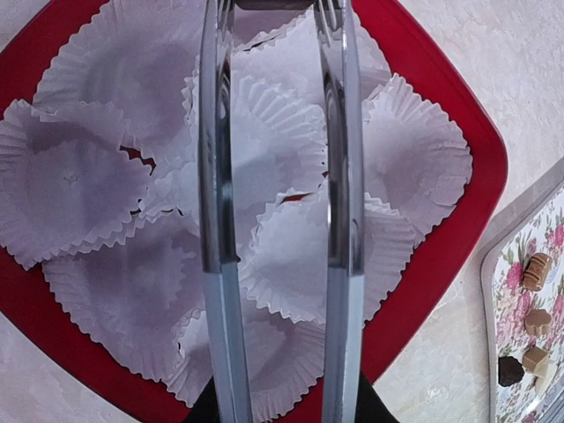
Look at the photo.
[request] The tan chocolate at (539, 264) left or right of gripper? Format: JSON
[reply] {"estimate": "right"}
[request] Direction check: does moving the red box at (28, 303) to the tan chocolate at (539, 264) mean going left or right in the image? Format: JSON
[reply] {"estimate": "right"}
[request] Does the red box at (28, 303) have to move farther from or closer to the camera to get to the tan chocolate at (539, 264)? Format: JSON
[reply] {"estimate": "farther"}
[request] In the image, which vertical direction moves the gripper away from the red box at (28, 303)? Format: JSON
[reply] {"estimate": "down"}
